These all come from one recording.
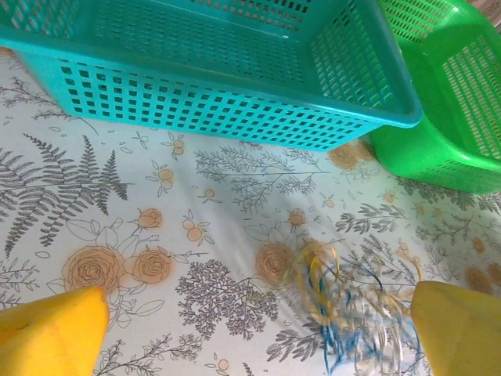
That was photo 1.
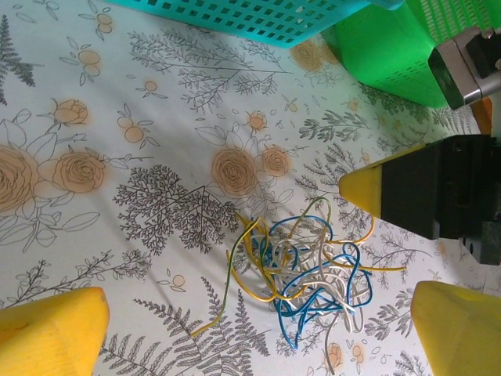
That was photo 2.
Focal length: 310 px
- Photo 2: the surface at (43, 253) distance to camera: 0.163 m
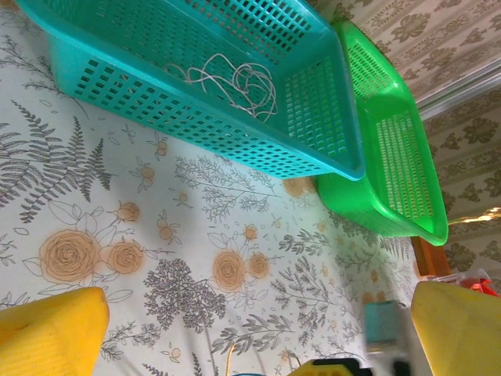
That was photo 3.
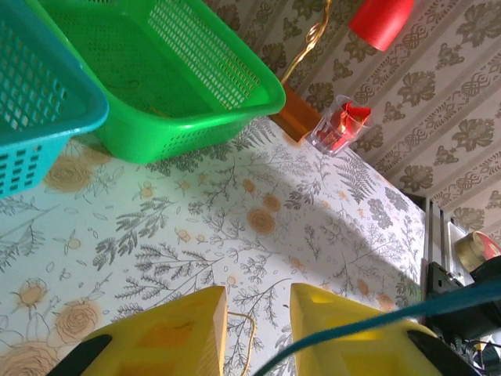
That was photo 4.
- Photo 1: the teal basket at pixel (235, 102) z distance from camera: 0.244 m
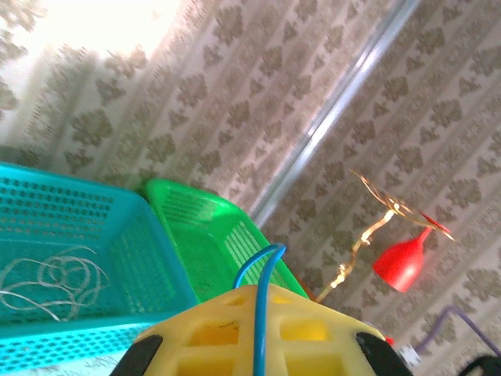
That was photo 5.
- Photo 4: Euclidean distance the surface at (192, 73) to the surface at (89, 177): 0.266 m
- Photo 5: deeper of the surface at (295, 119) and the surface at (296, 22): the surface at (295, 119)
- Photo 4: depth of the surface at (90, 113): 0.218 m
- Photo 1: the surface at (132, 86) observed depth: 0.221 m
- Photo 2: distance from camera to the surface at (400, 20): 0.258 m
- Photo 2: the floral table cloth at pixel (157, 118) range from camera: 0.219 m
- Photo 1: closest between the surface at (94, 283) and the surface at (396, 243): the surface at (94, 283)
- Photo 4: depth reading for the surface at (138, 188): 0.325 m
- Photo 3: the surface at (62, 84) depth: 0.248 m
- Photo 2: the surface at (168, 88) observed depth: 0.231 m
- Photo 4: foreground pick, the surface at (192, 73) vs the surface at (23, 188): the surface at (23, 188)
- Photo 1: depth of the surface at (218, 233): 0.269 m
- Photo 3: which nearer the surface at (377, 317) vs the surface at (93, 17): the surface at (377, 317)
